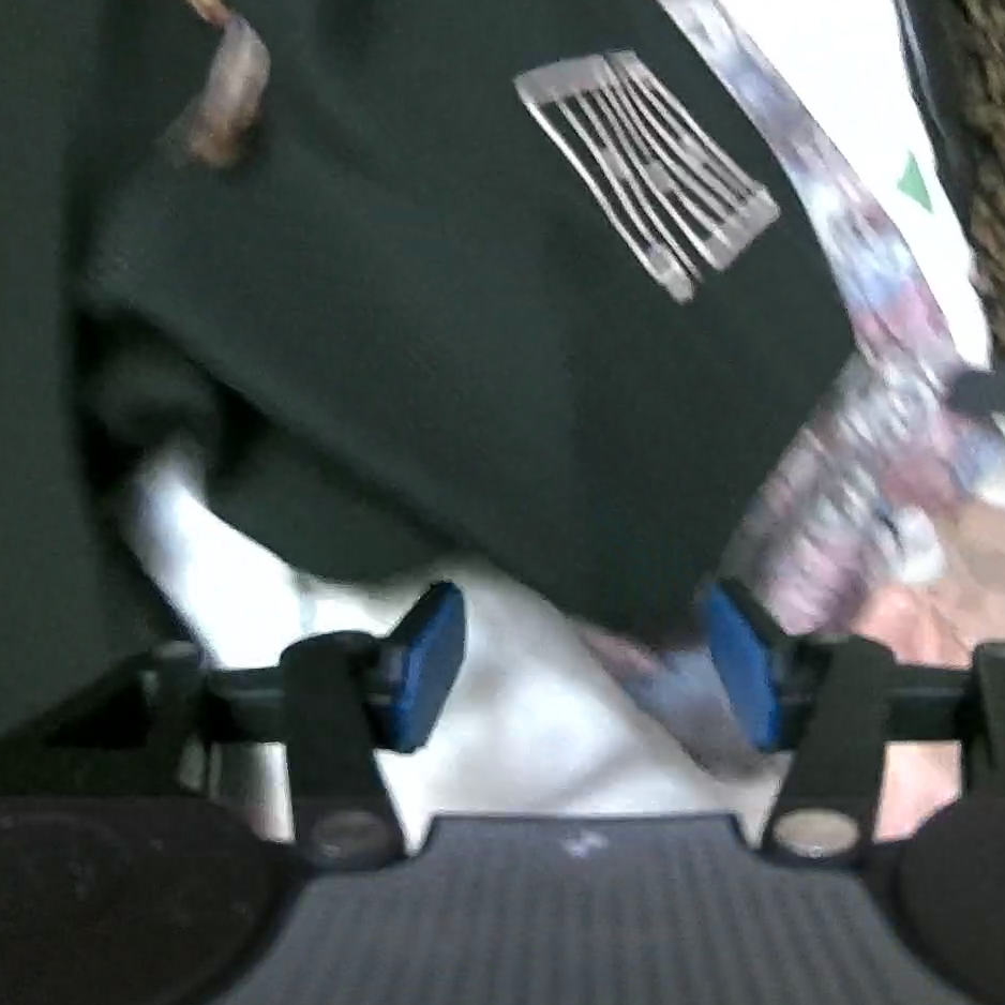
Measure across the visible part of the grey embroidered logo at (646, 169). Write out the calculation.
Physical span ≈ 8.7 cm
Endpoints: (545, 66), (737, 261)
Span in pixels = √((737 - 545)² + (261 - 66)²) = 274 px
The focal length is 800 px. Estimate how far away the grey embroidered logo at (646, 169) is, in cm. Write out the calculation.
Distance = focal length × physical span / span in pixels = 800 × 8.7 / 274 = 25.4 cm
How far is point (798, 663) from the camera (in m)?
0.095
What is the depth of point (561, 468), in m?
0.188
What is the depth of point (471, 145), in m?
0.210
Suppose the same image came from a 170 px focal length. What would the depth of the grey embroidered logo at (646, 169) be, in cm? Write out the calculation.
Distance = focal length × physical span / span in pixels = 170 × 8.7 / 274 = 5.4 cm
